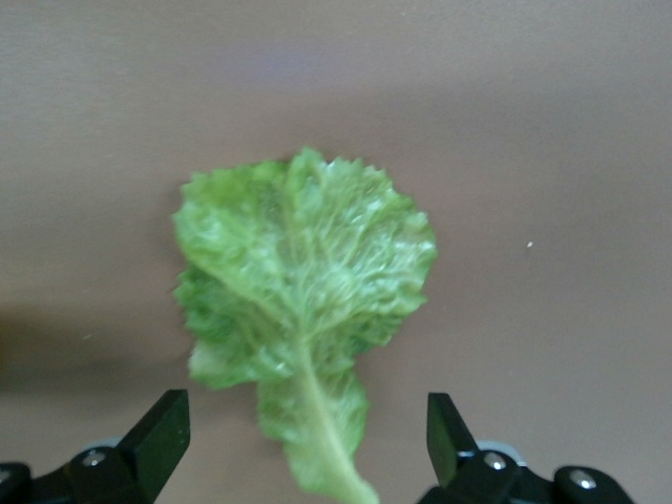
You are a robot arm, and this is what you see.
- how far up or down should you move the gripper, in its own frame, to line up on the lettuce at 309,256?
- up by 57 millimeters
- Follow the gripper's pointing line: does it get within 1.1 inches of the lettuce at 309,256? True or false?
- false
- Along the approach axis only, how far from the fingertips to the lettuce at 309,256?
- 14 millimeters
